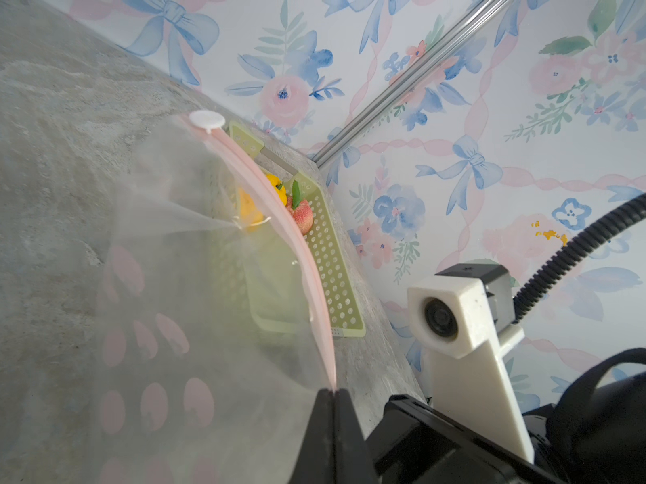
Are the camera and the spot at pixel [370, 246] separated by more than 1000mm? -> No.
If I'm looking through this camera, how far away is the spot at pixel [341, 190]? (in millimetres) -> Approximately 860mm.
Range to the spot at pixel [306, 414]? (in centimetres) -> I'd estimate 22.2cm.
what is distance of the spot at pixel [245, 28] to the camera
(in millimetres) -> Around 500mm.
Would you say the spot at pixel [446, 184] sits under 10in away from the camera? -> No.
